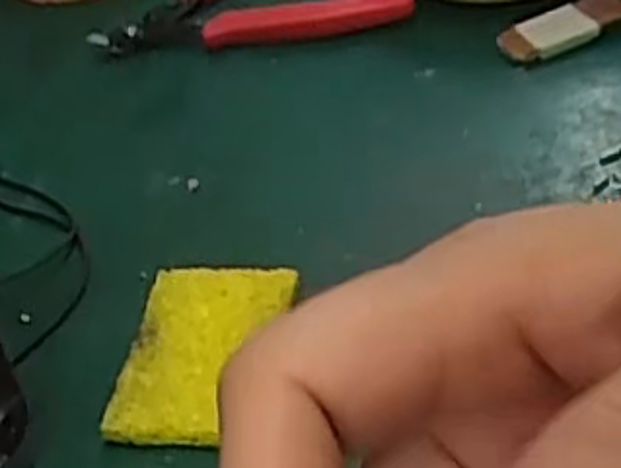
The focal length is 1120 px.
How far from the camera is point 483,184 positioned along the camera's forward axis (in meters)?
0.33

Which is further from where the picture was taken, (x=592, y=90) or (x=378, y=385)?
(x=592, y=90)

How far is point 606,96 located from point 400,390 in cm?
22.5

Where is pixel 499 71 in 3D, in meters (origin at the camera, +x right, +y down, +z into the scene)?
(0.063, -0.054, 0.371)

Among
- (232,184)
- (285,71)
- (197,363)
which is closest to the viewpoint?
(197,363)

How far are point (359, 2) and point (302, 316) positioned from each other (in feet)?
0.84

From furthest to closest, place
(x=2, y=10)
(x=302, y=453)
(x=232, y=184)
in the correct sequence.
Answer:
(x=2, y=10), (x=232, y=184), (x=302, y=453)

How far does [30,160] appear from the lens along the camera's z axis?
0.37 meters

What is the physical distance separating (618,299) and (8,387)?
147mm

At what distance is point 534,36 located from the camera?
0.37 metres

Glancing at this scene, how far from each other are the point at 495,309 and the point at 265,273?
0.483 ft

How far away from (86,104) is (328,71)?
0.287ft

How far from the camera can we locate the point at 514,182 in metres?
0.32

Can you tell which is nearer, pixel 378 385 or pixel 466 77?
pixel 378 385

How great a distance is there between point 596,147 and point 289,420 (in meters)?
0.21

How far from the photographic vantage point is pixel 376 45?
39.3 cm

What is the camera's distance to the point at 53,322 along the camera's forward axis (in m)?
0.30

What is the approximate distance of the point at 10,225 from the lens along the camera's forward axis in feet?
1.12

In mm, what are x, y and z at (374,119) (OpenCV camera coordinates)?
(21, -37, 359)

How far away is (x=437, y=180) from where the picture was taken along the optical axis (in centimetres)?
33.4

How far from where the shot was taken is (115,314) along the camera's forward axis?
0.30 metres

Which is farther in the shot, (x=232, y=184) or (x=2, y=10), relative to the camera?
(x=2, y=10)

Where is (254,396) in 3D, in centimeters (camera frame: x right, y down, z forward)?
(-0.8, 2.2, 14.9)
